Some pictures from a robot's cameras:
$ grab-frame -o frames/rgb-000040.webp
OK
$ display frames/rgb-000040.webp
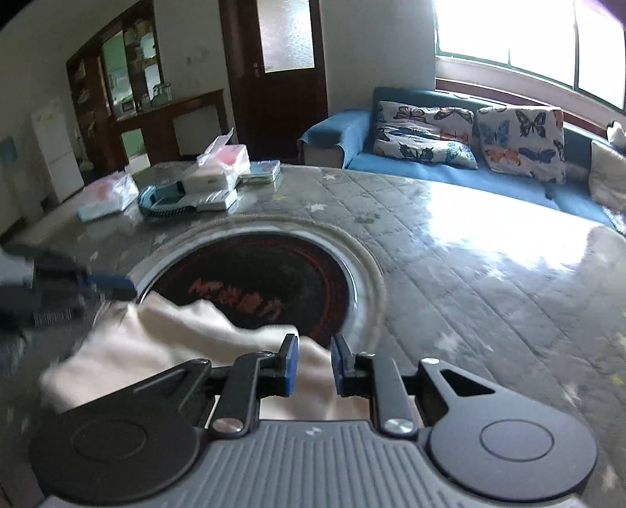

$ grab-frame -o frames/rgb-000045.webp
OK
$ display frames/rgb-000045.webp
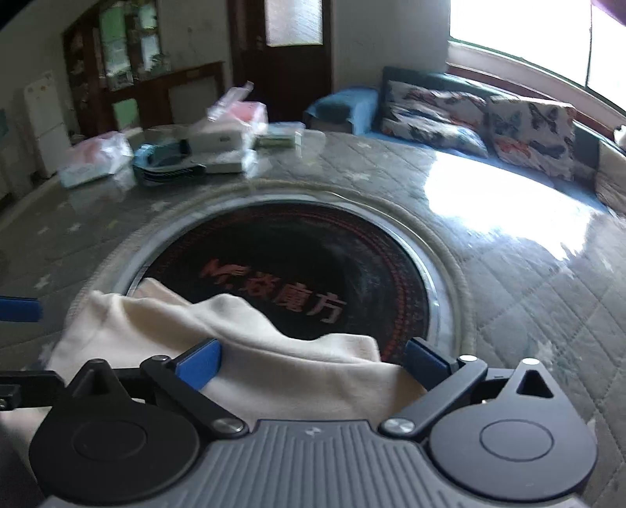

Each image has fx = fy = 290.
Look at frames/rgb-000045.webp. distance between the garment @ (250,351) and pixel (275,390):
2.4cm
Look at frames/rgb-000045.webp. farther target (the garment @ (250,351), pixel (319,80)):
pixel (319,80)
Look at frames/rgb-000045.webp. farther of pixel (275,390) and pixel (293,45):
pixel (293,45)
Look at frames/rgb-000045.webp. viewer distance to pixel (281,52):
185.0cm
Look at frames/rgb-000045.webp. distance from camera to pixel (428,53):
135.9cm
